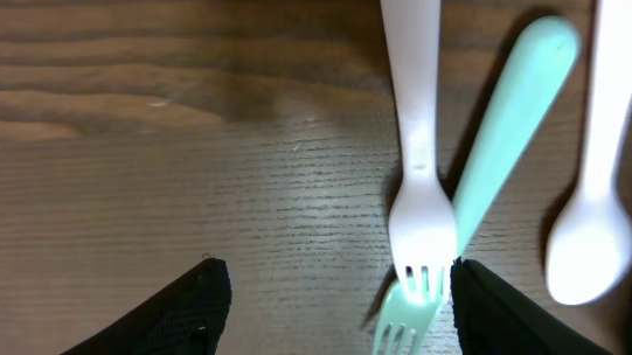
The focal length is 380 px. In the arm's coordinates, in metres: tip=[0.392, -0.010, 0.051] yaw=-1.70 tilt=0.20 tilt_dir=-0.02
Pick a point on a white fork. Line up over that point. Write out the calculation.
White fork: at (422, 227)
Where the gripper would land: (336, 190)
Gap right in the image ≈ 0.032 m
Gap up in the image ≈ -0.009 m
Image right, in the arm's axes = (cos(yaw), sin(yaw)) = (cos(-1.70), sin(-1.70)) = (-0.129, -0.992)
Image up, in the arm's axes = (-sin(yaw), cos(yaw)) = (0.992, -0.129)
Move = gap right × image right + gap up × image up = 0.032 × (-0.129, -0.992) + (-0.009) × (0.992, -0.129) = (-0.013, -0.031) m
Target = tip + move = (0.392, -0.010) + (-0.013, -0.031) = (0.379, -0.041) m
Length of the move = √((-0.013)² + (-0.031)²) = 0.034 m
Already lined up (within 0.02 m)? 0.034 ≥ 0.02, so no
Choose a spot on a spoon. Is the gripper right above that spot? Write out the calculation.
Spoon: at (591, 251)
Where the gripper would land: (336, 190)
Gap right in the image ≈ 0.103 m
Gap up in the image ≈ -0.022 m
Image right, in the arm's axes = (cos(yaw), sin(yaw)) = (cos(-1.70), sin(-1.70)) = (-0.129, -0.992)
Image up, in the arm's axes = (-sin(yaw), cos(yaw)) = (0.992, -0.129)
Move = gap right × image right + gap up × image up = 0.103 × (-0.129, -0.992) + (-0.022) × (0.992, -0.129) = (-0.035, -0.099) m
Target = tip + move = (0.392, -0.010) + (-0.035, -0.099) = (0.357, -0.109) m
Length of the move = √((-0.035)² + (-0.099)²) = 0.105 m
Lined up (within 0.02 m)? 0.105 ≥ 0.02, so no
